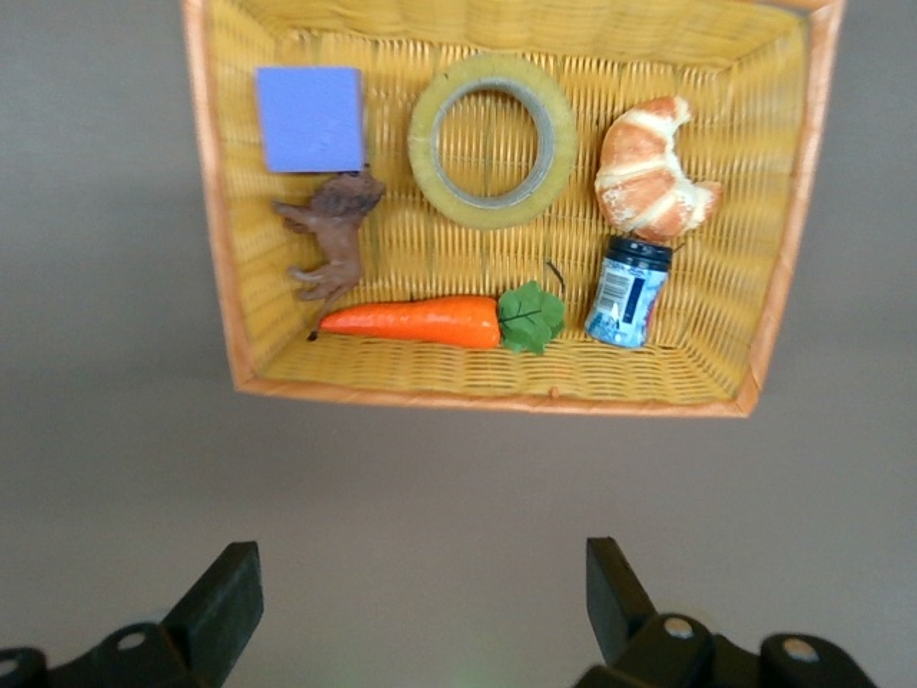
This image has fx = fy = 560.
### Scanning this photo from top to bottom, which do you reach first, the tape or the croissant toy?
the tape

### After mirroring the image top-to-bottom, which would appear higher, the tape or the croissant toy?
the croissant toy

